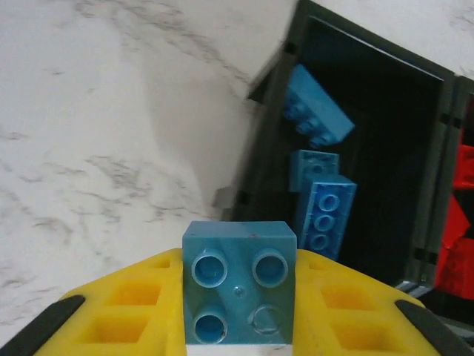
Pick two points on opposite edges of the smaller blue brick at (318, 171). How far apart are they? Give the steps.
True span: about 3.6 cm
Edge pixels: (290, 170), (338, 172)
Span in pixels = sqrt((338 - 290)^2 + (172 - 170)^2) = 48 px
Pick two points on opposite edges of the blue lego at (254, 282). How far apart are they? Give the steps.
True span: about 2.7 cm
Edge pixels: (183, 282), (294, 282)
Span in pixels = 294 - 183 = 111 px
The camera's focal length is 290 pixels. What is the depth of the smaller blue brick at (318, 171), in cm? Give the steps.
Depth = focal length * true span / span in pixels = 290 * 3.6 / 48 = 21.8 cm
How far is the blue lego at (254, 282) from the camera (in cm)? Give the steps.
Depth = focal length * true span / span in pixels = 290 * 2.7 / 111 = 7.1 cm
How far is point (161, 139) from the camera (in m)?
0.221
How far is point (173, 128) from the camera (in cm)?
22.4
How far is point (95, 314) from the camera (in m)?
0.057
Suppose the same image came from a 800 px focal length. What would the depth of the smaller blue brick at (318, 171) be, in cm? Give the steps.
Depth = focal length * true span / span in pixels = 800 * 3.6 / 48 = 60.0 cm
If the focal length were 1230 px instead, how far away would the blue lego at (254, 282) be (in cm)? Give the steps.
Depth = focal length * true span / span in pixels = 1230 * 2.7 / 111 = 29.9 cm
